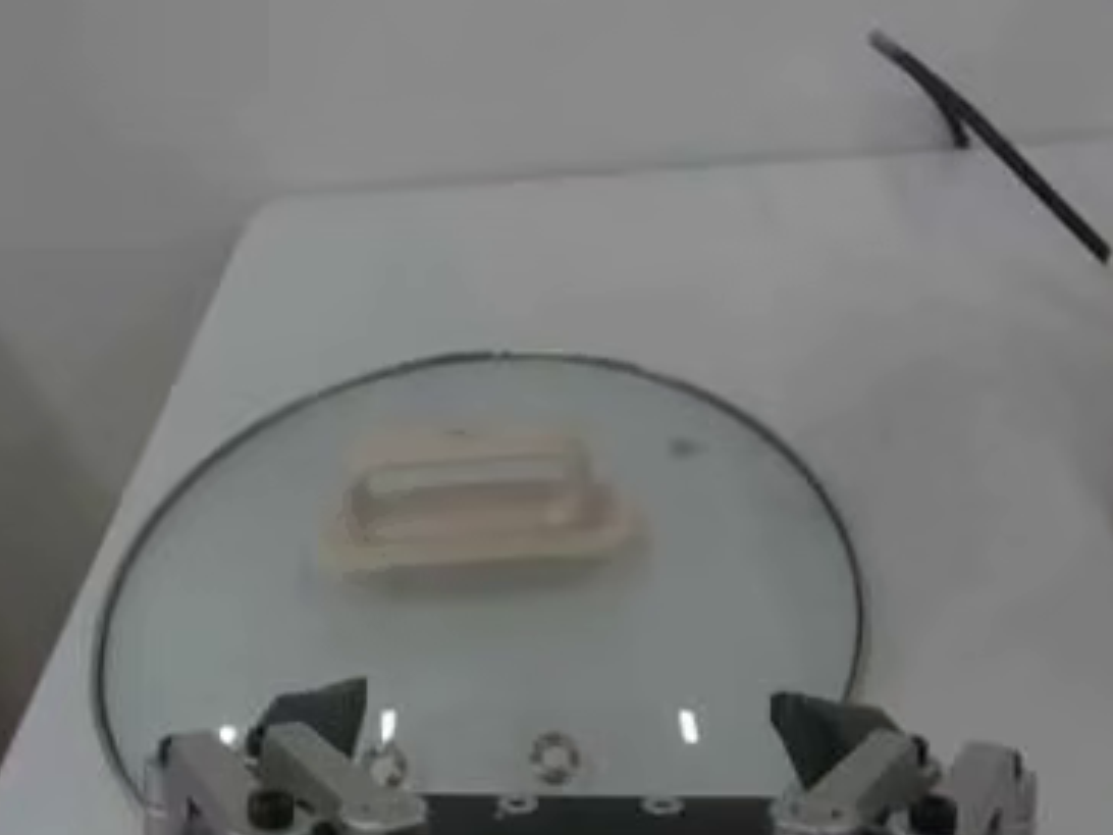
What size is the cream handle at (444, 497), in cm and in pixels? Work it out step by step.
True size ≈ 9.4 cm
Edges: (341, 504), (612, 486)
Apparent size = sqrt((612 - 341)^2 + (504 - 486)^2) = 272 px
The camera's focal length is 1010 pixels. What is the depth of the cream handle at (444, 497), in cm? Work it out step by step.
Depth = focal length * true size / apparent size = 1010 * 9.4 / 272 = 34.9 cm
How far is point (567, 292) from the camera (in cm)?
51.9
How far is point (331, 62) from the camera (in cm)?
57.7
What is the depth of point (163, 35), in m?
0.563
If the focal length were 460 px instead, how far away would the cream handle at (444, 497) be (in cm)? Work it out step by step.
Depth = focal length * true size / apparent size = 460 * 9.4 / 272 = 15.9 cm
